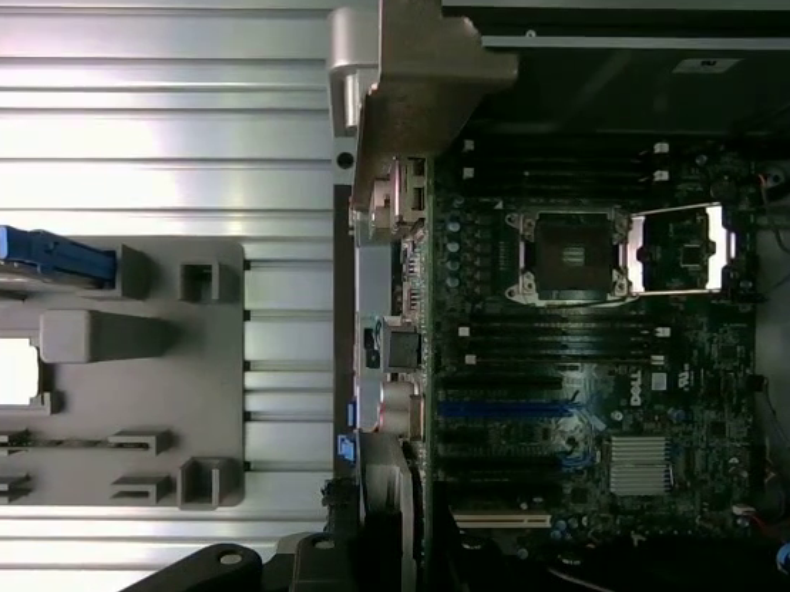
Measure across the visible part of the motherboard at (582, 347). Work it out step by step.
Physical span: about 30.6 cm
Edge pixels: (578, 142), (586, 543)
Apparent span = sqrt((586 - 578)^2 + (543 - 142)^2) = 401 px
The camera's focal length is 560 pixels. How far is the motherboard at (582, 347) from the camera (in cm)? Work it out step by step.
Depth = focal length * physical span / apparent span = 560 * 30.6 / 401 = 42.7 cm
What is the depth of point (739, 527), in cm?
42.7
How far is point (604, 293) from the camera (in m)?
0.423
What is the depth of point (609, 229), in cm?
42.2
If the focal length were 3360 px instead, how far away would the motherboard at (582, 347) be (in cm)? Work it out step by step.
Depth = focal length * physical span / apparent span = 3360 * 30.6 / 401 = 256.4 cm
